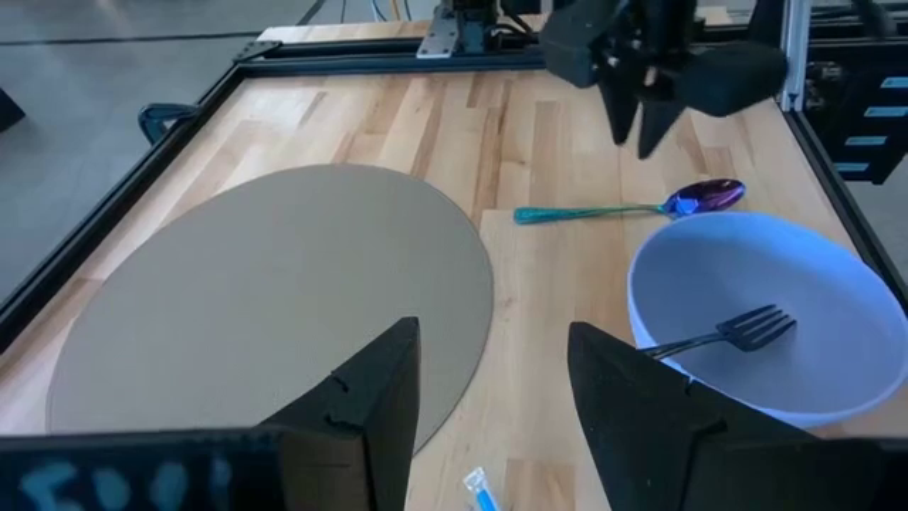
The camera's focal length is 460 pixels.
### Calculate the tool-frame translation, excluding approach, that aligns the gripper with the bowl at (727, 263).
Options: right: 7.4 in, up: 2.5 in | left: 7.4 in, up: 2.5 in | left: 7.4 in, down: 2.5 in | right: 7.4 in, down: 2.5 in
right: 7.4 in, down: 2.5 in

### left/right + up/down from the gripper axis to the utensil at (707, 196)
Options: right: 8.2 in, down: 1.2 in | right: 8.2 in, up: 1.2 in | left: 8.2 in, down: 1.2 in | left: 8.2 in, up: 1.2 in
right: 8.2 in, down: 1.2 in

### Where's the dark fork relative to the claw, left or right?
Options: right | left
right

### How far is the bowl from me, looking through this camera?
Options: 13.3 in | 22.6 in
13.3 in

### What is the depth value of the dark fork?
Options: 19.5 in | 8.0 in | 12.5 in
12.5 in

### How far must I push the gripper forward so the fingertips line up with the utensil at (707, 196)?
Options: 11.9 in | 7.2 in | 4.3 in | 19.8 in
11.9 in

